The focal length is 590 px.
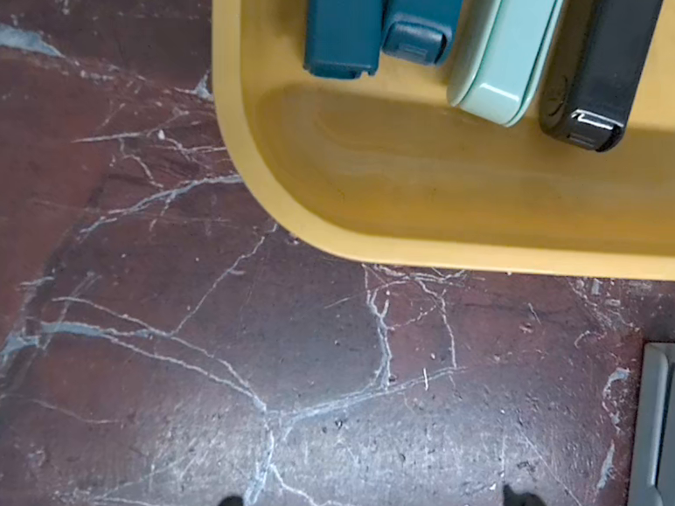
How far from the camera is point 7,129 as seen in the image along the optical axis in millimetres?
226

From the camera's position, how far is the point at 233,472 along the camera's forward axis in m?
0.259

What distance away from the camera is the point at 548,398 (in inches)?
10.86

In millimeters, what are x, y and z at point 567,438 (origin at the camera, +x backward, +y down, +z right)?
(-280, 81, 109)

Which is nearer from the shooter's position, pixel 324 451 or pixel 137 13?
pixel 137 13

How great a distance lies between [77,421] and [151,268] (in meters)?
0.063

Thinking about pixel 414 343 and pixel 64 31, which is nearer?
pixel 64 31

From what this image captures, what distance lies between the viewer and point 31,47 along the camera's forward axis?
8.73 inches

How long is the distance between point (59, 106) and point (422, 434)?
19.7cm

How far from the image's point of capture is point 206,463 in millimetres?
257

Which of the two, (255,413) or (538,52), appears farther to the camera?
(255,413)

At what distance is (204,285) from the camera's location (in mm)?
245

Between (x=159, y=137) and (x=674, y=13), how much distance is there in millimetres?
231

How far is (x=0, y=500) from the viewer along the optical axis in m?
0.248

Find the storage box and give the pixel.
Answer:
(629,245)

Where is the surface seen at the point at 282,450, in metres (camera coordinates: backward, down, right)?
(-0.261, 0.077, -0.022)

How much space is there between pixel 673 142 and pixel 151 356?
0.246 metres

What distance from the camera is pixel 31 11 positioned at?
0.220m
